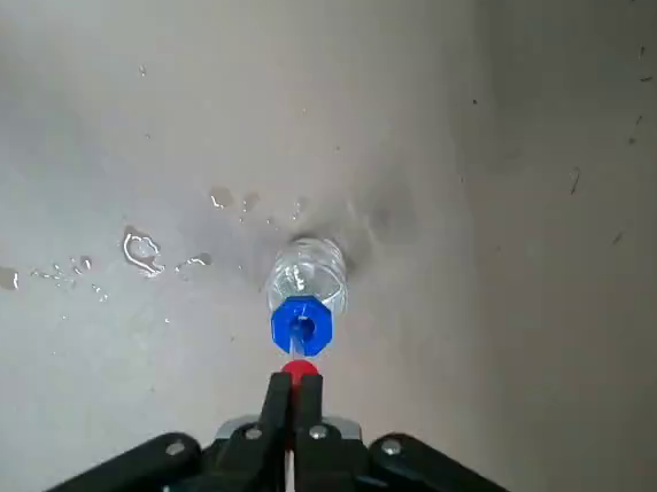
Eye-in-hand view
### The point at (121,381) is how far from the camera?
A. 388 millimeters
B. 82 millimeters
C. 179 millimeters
A

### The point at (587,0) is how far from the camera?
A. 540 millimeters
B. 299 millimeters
B

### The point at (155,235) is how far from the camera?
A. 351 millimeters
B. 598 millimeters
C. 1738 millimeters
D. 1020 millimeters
A

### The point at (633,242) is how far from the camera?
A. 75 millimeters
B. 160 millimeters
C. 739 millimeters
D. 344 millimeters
D

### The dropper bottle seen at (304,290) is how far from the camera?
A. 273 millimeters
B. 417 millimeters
A

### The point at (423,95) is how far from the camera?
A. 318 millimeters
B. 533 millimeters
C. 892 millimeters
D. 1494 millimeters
A

